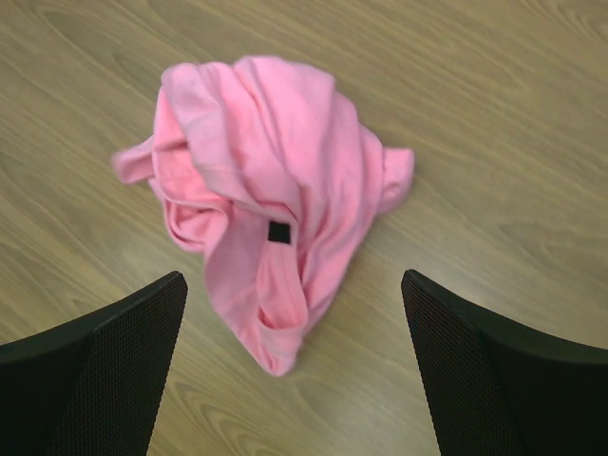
**Find the distance between the spot at (561,114) and the camera. (Unit: inches)**
11.9

**Let me know the depth of the spot at (440,114). (Unit: inches)**
12.4

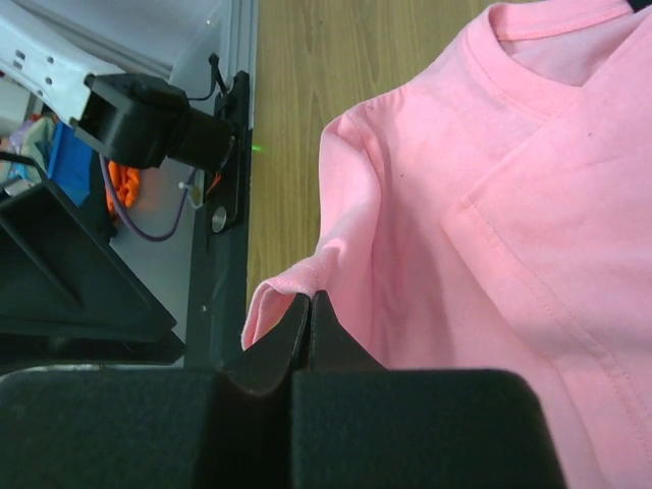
**Find the distance between the spot at (266,175) and the camera. (Unit: inches)**
15.9

**Let me know the depth of the spot at (300,315). (Unit: inches)**
4.6

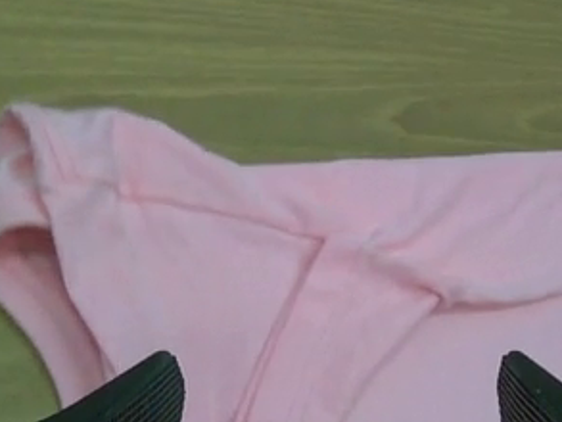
**Find the distance between the spot at (48,100) and the camera. (Unit: inches)**
13.9

**Let me know the depth of the spot at (229,371). (Unit: inches)**
12.5

